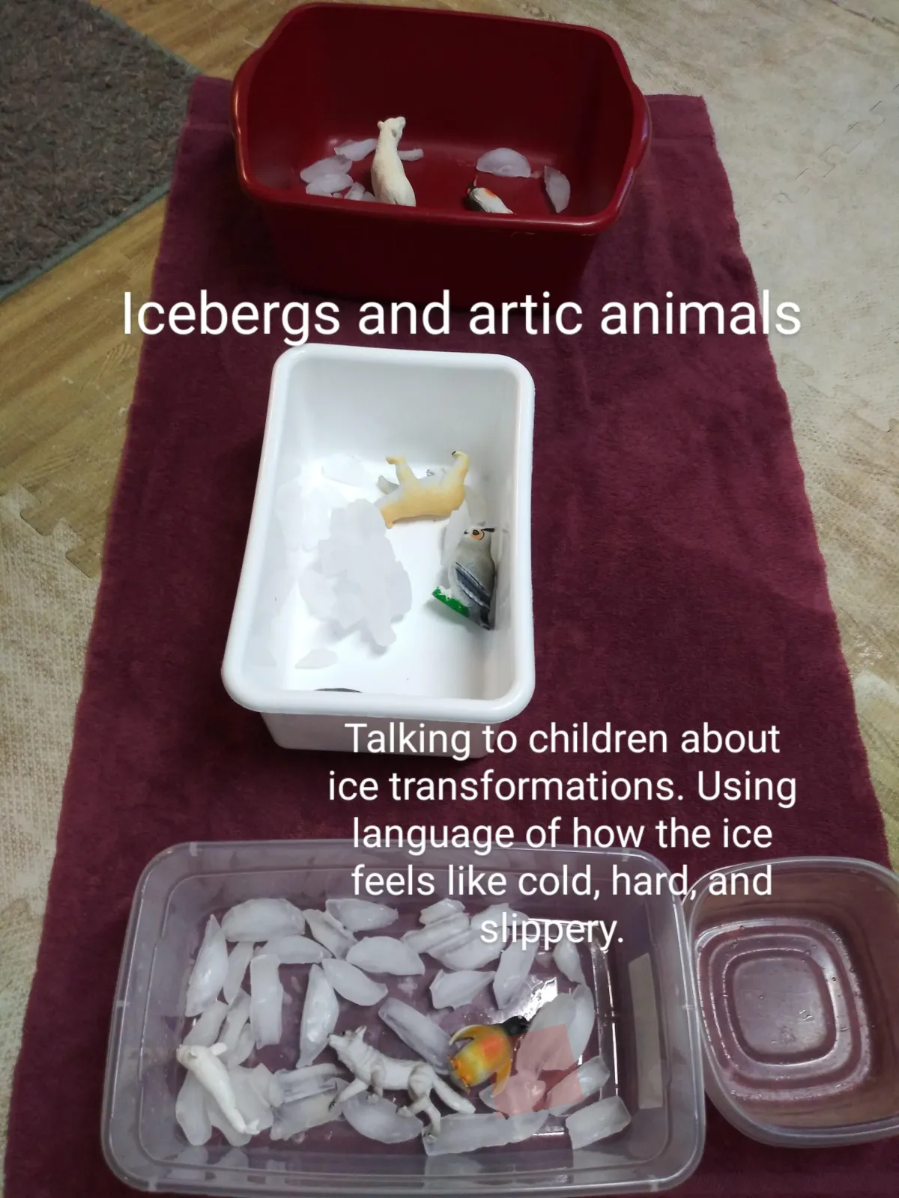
> Along its longest axis, how long is the white toy animal at (395, 1078)?
(A) 103 mm
(B) 73 mm
(A)
> Give me the width of the white plastic bin at (431, 635), please.
(A) 447 mm
(B) 206 mm
(C) 967 mm
(D) 2093 mm
(B)
> Next: overall length of the ice cube at (380, 1120).
(A) 26 mm
(B) 54 mm
(B)
> How far away does the white toy animal at (395, 1078) sit from the point where this was shot?
(A) 401 mm
(B) 821 mm
(B)
> Between the pile of ice cubes at (357, 575) and the ice cube at (380, 1120), how far is it?
(A) 213 mm
(B) 371 mm
(C) 70 mm
(D) 122 mm
(B)
> From this photo, how wide is the ice cube at (380, 1120)?
(A) 27 mm
(B) 16 mm
(A)
> For my lab report, what is the width of the pile of ice cubes at (357, 575)?
(A) 55 mm
(B) 77 mm
(B)
